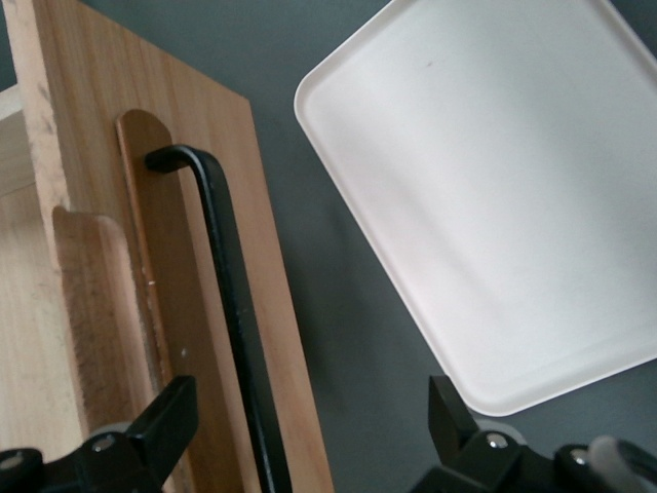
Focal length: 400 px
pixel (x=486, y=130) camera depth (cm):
36.1
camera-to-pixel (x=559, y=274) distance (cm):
34.5
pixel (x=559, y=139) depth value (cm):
34.0
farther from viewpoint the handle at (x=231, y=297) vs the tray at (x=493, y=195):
tray
